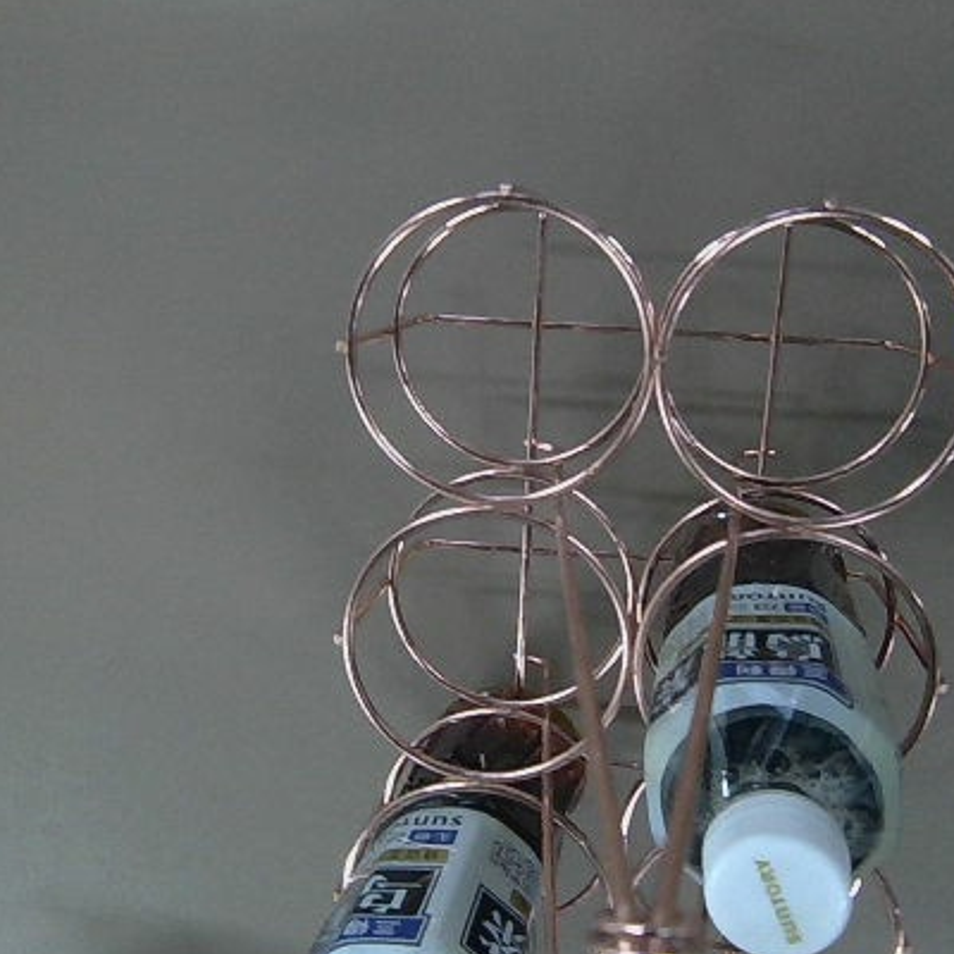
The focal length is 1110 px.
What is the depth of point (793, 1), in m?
0.45
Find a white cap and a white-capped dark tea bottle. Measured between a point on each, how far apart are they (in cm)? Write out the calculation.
White cap: at (773, 850), depth ≈ 24.5 cm
White-capped dark tea bottle: at (800, 771), depth ≈ 27.1 cm
Difference in the image plane ≈ 1.7 cm
Depth difference = 27.1 − 24.5 = 2.6 cm
Distance = √(difference in the image plane² + depth difference²) = √(1.7² + 2.6²) = 3.1 cm
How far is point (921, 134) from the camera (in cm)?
44.5
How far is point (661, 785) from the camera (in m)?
0.30
